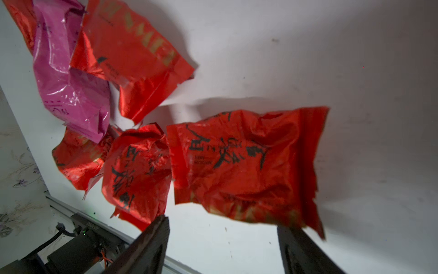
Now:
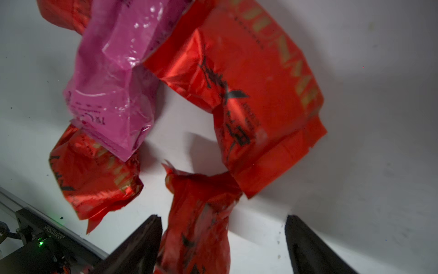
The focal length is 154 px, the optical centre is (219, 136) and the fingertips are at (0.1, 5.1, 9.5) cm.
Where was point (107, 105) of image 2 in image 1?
[63, 99]
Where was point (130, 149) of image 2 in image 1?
[96, 132]
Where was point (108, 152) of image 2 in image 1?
[88, 140]
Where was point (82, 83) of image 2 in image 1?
[42, 87]
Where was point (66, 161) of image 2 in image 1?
[60, 149]
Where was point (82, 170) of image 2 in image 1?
[71, 153]
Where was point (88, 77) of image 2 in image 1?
[45, 82]
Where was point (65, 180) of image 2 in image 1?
[59, 160]
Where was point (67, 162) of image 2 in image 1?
[61, 150]
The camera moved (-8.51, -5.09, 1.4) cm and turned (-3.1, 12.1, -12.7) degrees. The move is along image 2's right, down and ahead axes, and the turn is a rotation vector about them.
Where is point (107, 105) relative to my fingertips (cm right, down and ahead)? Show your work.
Same point in image 1: (63, 99)
Lens distortion: small
With the camera's turn undone = (63, 99) rotated by (3.1, -12.1, 12.7) degrees = (-9, 28)
Shift in x = -9 - 107 = -116 px
Pixels from centre = -9 - 219 = -228 px
Depth = (focal length · move right - pixels from centre · move ahead) / shift = (154 · (-8.51) - (-228) · 1.4) / (-116) = (-1310.54 - (-319.2)) / (-116) = -991.34 / (-116) = 8.5 cm
Right of the camera = (x - centre x) · depth / focal length = (107 - 219) · 8.5 / 154 = -6.2 cm
Down from the camera = (y - centre y) · depth / focal length = (105 - 136) · 8.5 / 154 = -1.7 cm
Offset = (right, down, depth) - fingertips = (-6.2, -1.7, 8.5) - (0.1, 5.1, 9.5) = (-6.3, -6.8, -1.0) cm
If I closed now, would that point be between the fingertips? no
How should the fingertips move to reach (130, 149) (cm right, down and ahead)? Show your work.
Same point in image 1: (96, 132)
Lens distortion: small
With the camera's turn undone = (96, 132) rotated by (3.1, -12.1, 12.7) degrees = (36, 84)
Shift in x = 36 - 130 = -94 px
Pixels from centre = 36 - 219 = -183 px
Depth = (focal length · move right - pixels from centre · move ahead) / shift = (154 · (-8.51) - (-183) · 1.4) / (-94) = (-1310.54 - (-256.2)) / (-94) = -1054.34 / (-94) = 11.2 cm
Right of the camera = (x - centre x) · depth / focal length = (130 - 219) · 11.2 / 154 = -6.5 cm
Down from the camera = (y - centre y) · depth / focal length = (149 - 136) · 11.2 / 154 = 0.9 cm
Offset = (right, down, depth) - fingertips = (-6.5, 0.9, 11.2) - (0.1, 5.1, 9.5) = (-6.6, -4.2, 1.7) cm
If I closed now, would that point be between the fingertips? no
